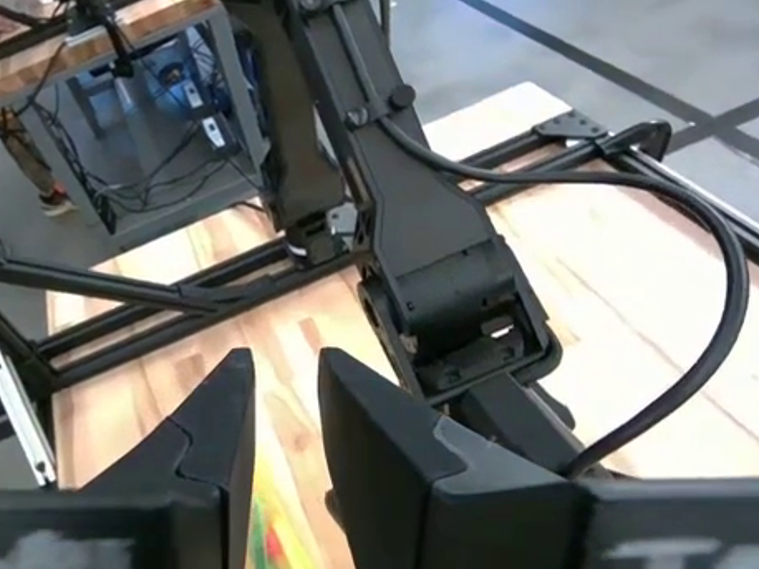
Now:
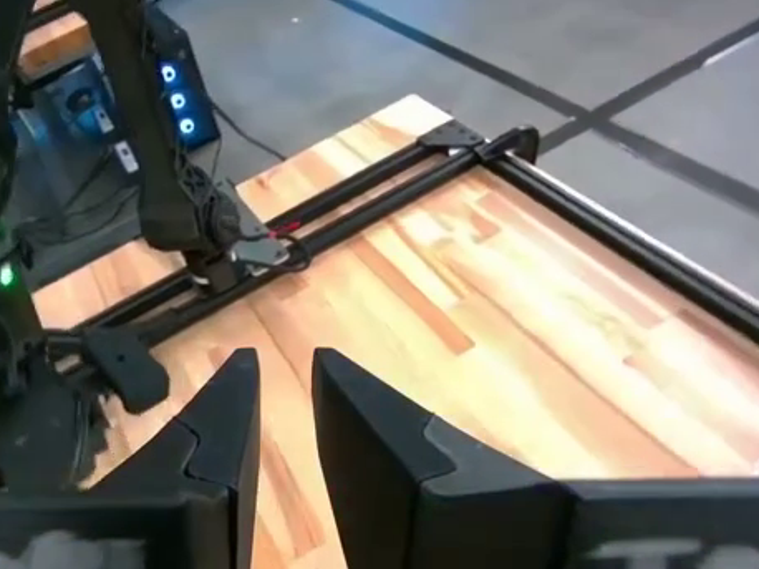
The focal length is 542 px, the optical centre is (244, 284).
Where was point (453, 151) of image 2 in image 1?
[571, 143]
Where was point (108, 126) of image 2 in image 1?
[197, 102]
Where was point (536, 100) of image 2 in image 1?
[650, 102]
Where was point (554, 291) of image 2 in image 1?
[674, 293]
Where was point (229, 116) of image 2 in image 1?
hidden
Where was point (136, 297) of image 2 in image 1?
[231, 262]
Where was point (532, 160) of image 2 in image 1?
[659, 157]
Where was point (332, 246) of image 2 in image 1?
hidden
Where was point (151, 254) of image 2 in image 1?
[248, 223]
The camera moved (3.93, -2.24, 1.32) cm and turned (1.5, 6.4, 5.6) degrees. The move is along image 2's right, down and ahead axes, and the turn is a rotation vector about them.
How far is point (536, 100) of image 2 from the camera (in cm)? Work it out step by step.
Same point in image 1: (650, 102)
Lens distortion: small
Without the rotation = (650, 102) rotated by (-1.5, -6.4, -5.6) degrees = (543, 97)
Parallax in x = 543 - 536 = 7 px, too small to triangulate
Depth by eye ~ 202.5 cm
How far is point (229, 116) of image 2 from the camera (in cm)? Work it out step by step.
Same point in image 1: hidden, so can't triangulate
Depth by eye ~ 247.9 cm
